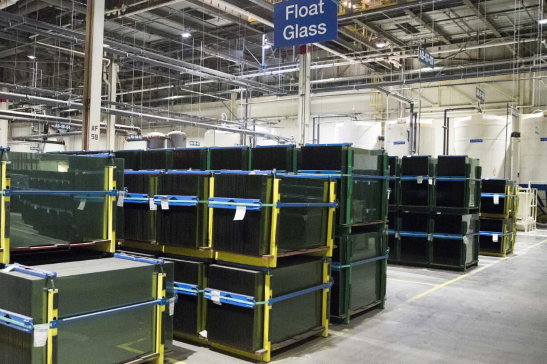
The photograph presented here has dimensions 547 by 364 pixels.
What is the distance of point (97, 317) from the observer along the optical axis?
3932 millimetres

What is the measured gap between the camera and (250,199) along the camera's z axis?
4.92 metres

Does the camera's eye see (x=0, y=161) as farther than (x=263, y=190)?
No

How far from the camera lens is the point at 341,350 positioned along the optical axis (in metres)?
5.42

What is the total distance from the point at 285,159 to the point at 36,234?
3478 mm

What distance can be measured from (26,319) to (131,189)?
2.69 meters

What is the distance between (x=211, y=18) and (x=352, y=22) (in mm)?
5411

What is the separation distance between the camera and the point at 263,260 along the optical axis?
4949mm

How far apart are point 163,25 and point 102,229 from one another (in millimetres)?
13661

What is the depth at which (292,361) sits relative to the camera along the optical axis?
198 inches

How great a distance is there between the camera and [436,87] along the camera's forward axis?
21.1 m

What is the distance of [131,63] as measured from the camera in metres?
19.8

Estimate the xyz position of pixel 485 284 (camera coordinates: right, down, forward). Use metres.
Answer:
(4.31, 2.07, 9.37)

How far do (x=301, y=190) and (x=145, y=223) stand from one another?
2066 millimetres

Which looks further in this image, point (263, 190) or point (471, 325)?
point (471, 325)

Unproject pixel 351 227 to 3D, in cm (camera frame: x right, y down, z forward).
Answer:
(123, 72, 724)

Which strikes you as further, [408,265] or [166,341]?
[408,265]

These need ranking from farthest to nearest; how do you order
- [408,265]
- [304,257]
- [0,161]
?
[408,265]
[304,257]
[0,161]

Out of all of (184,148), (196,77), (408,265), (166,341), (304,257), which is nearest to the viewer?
(166,341)

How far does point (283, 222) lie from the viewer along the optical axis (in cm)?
514

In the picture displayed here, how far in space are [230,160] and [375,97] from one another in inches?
658

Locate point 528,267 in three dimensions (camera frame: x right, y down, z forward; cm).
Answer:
(624, 211, 1131)

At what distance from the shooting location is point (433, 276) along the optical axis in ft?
32.9
